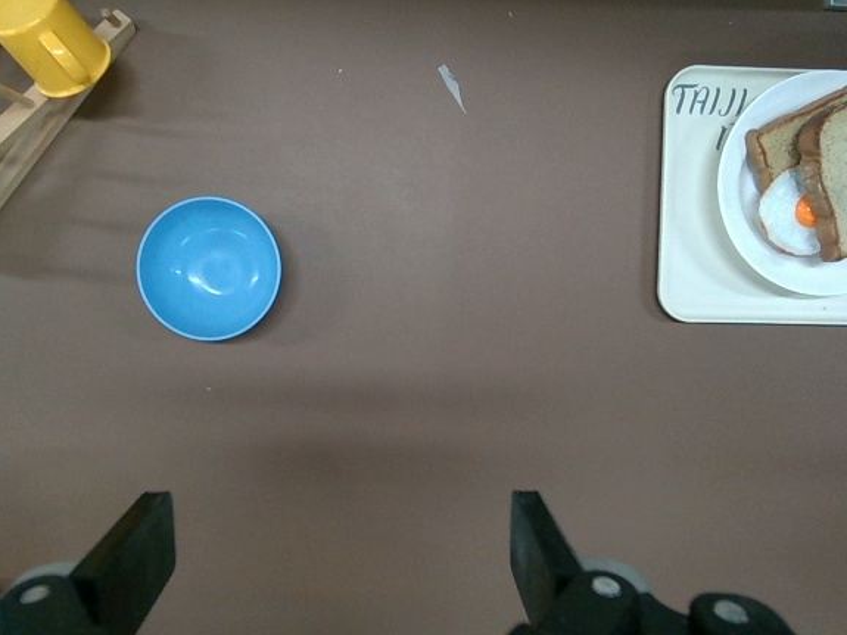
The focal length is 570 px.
left or right the blue bowl located at (x=206, y=258):
Left
the blue bowl located at (x=206, y=258) range from camera:
56.8 cm
gripper-frame vertical shift to the blue bowl located at (x=206, y=258):
Up 5.6 cm
